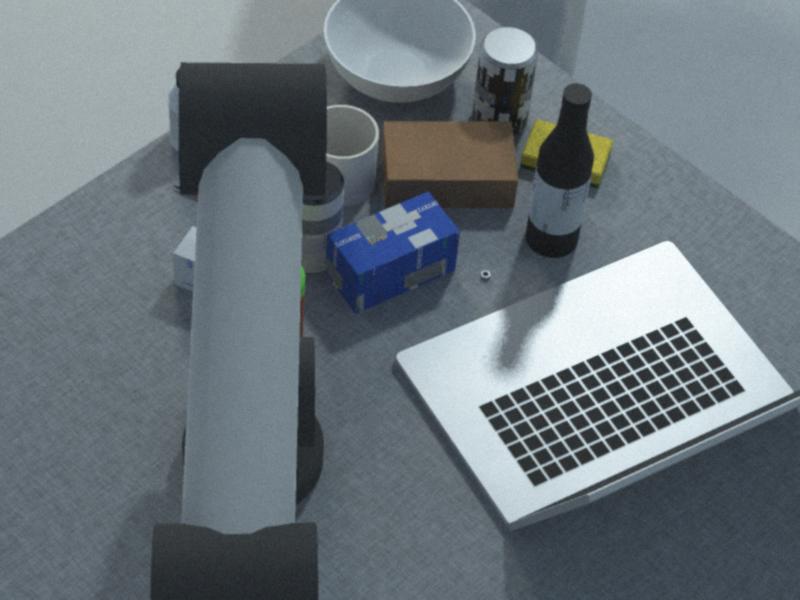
> If I'm looking through this camera, how far away is the can at pixel (505, 78)?
[A] 4.02 m [B] 2.27 m [C] 1.28 m
[B]
> Camera-to-bottle at pixel (562, 178) range?
[A] 4.46 m [B] 2.14 m
[B]
> If I drew a straight line from the can at pixel (505, 78) to the point at (608, 197), how long would it be?
[A] 0.10 m [B] 0.18 m
[B]
> Can you estimate how far the laptop at pixel (593, 385) is from the bowl at pixel (399, 46)?
[A] 0.81 m [B] 0.36 m [C] 0.24 m [D] 0.54 m
[D]
